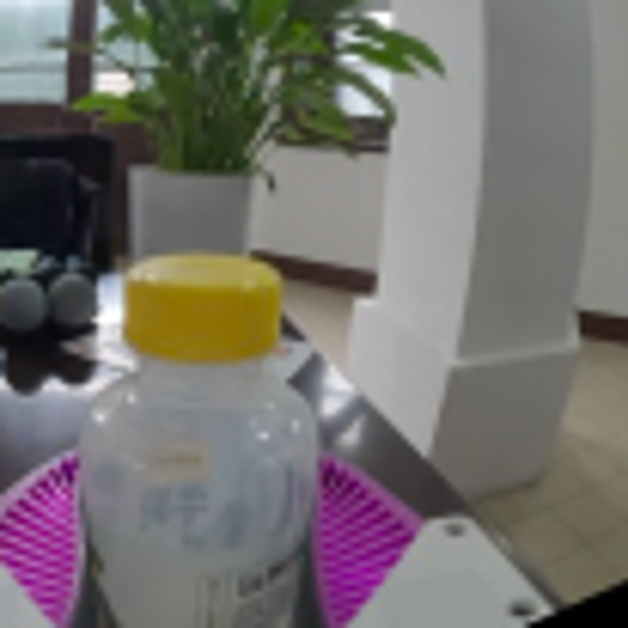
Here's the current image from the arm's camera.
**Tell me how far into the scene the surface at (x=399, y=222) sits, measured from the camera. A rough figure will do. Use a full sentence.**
In this image, the depth of the surface at (x=399, y=222) is roughly 58 in.

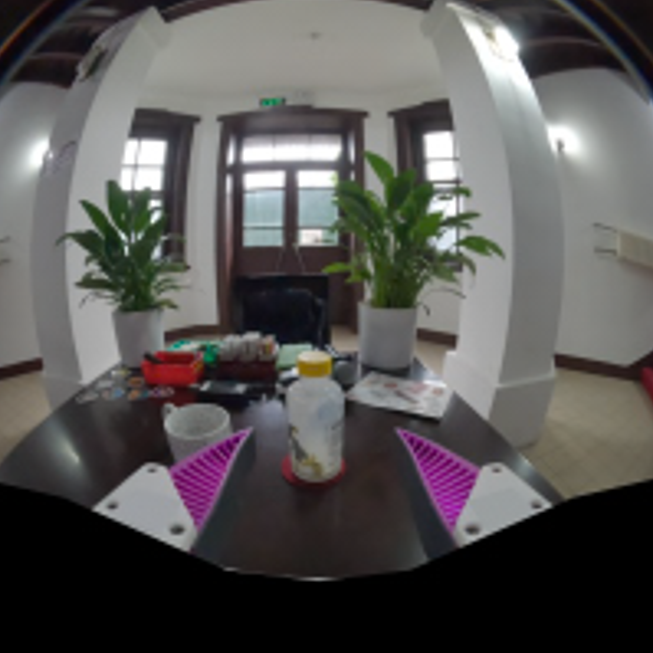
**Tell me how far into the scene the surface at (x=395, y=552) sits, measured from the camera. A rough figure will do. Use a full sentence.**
In this image, the depth of the surface at (x=395, y=552) is roughly 9 in.

